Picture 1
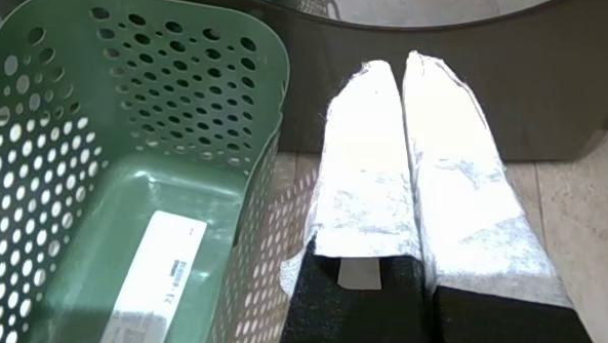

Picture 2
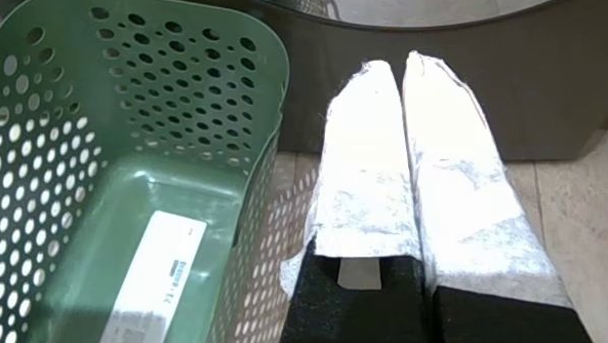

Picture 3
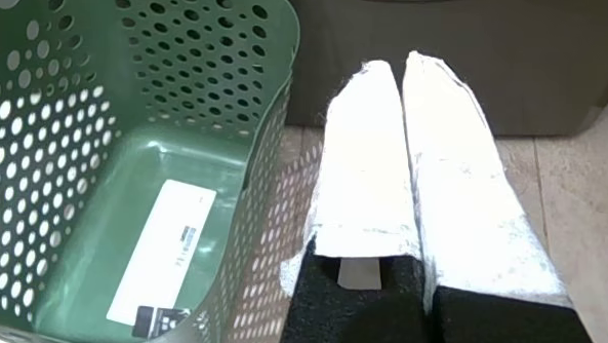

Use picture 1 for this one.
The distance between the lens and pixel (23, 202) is 28 inches.
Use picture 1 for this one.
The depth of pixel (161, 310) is 31 inches.
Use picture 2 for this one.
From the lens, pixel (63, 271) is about 31 inches away.
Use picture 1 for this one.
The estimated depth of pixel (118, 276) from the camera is 32 inches.
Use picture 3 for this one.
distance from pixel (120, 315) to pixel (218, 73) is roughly 12 inches
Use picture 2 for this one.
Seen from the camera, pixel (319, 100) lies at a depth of 30 inches.
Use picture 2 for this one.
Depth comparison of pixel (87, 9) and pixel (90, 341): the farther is pixel (90, 341).
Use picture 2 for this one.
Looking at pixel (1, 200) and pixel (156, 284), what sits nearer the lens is pixel (1, 200).
